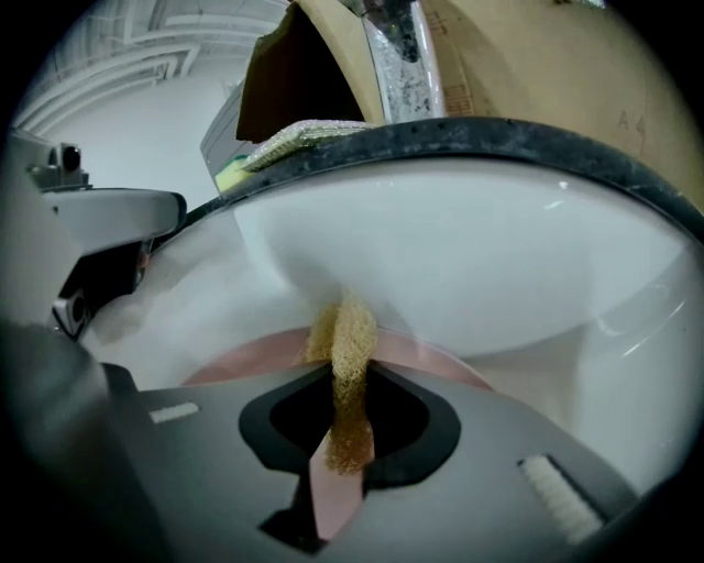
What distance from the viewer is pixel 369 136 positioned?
0.060 m

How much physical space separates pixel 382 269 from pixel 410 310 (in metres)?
0.035

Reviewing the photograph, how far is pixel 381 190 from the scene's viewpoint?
79 mm

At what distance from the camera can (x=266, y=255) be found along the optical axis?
177 mm

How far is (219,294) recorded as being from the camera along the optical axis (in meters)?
0.162

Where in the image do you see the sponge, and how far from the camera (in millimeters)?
(349, 356), 94 millimeters

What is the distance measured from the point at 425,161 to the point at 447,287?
2.62 inches

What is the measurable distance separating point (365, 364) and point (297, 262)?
0.108 m

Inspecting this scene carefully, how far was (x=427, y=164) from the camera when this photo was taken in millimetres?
61

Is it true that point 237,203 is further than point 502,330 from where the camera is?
Yes

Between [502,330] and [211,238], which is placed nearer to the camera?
[502,330]

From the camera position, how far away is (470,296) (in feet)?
0.267

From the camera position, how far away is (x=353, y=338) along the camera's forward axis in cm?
9.7

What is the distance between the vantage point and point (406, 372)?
83mm

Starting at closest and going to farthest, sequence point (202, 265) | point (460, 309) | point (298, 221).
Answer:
point (460, 309)
point (298, 221)
point (202, 265)

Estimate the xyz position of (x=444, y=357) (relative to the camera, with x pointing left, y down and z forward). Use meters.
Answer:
(-0.064, 0.057, 0.103)

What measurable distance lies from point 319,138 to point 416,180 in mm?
64

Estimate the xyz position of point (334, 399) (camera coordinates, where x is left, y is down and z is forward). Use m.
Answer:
(0.012, 0.073, 0.086)
